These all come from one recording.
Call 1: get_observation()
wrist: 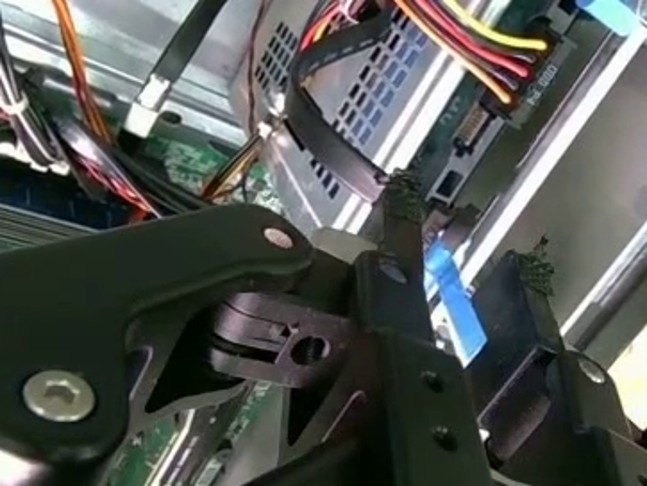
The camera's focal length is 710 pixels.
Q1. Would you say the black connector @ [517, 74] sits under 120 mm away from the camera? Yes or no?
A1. no

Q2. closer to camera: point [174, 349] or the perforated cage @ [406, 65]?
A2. point [174, 349]

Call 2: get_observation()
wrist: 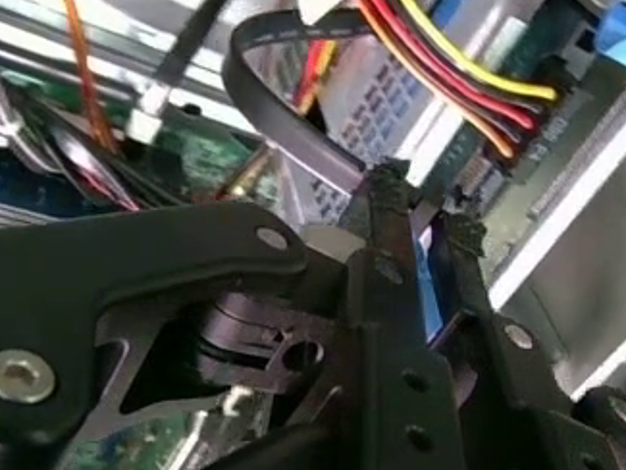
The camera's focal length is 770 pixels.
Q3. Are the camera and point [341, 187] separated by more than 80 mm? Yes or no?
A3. yes

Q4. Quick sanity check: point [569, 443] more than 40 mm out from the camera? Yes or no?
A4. yes

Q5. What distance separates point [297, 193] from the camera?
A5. about 241 mm

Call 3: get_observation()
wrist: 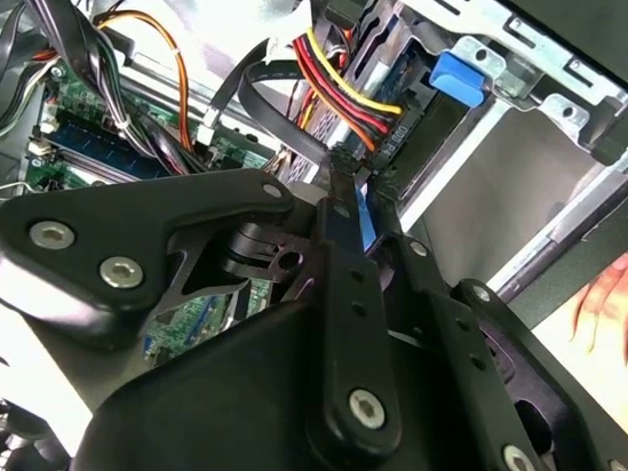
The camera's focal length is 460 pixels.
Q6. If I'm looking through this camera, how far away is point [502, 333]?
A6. about 107 mm

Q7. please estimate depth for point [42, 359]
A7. about 65 mm

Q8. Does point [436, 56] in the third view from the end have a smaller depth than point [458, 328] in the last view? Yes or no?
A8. no

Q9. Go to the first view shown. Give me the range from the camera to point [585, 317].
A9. about 224 mm

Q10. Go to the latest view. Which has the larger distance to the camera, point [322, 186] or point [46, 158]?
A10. point [46, 158]

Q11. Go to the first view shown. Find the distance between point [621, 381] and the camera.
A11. about 486 mm

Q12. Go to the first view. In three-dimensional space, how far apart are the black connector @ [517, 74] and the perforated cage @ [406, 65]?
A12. about 39 mm

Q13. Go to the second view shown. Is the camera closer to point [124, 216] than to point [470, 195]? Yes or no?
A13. yes

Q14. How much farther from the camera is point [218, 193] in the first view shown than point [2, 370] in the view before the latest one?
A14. 204 mm

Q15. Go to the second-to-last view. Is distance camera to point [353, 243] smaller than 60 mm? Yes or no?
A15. no

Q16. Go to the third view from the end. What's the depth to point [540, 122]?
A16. about 194 mm

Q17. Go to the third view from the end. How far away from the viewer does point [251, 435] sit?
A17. about 423 mm

